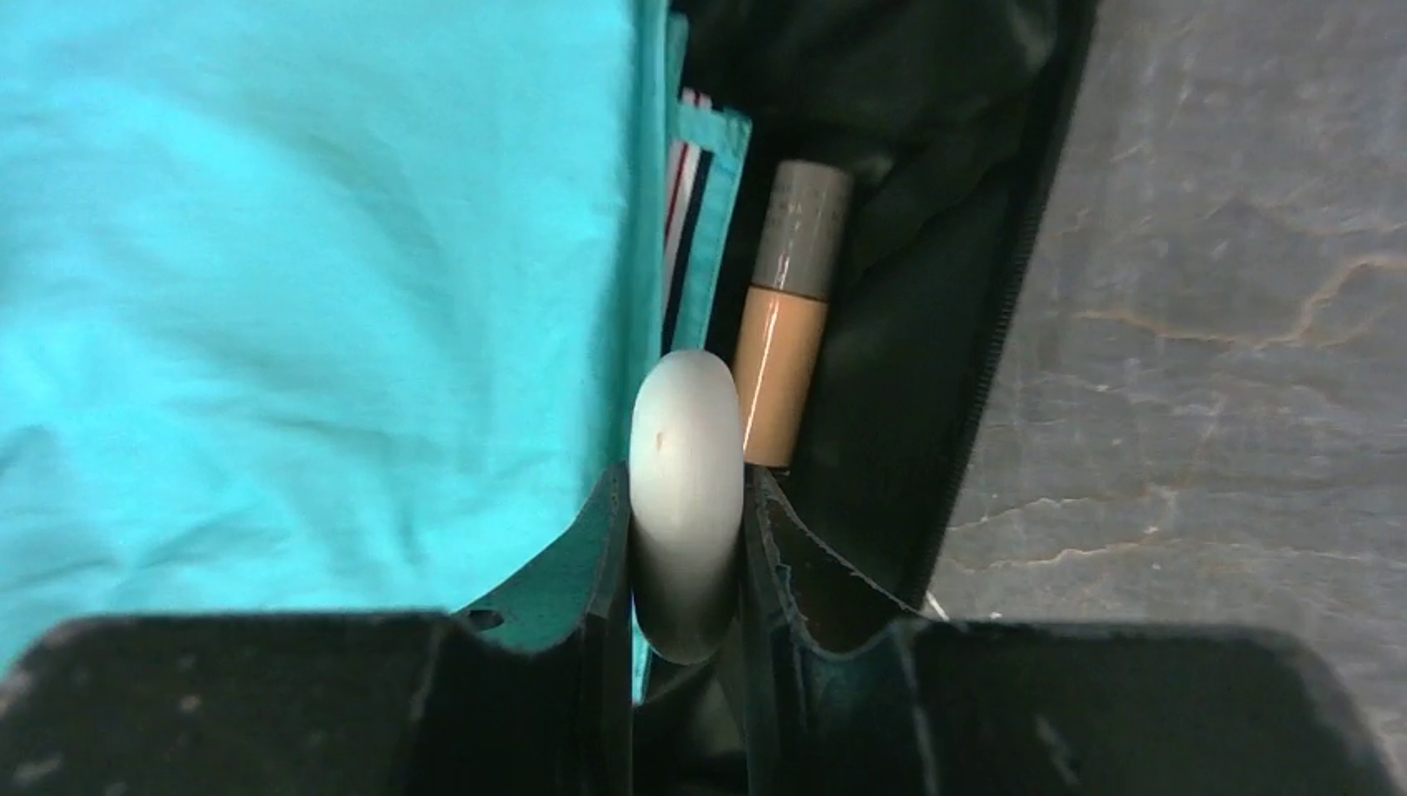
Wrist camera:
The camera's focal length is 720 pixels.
Query: The grey cap @ (803, 228) is where the teal cloth @ (334, 186) has to end up. Which way does it move, left or right?
Result: right
Query: Is the grey cap @ (803, 228) too wide for gripper fingers that max out at 2 inches?
Result: nope
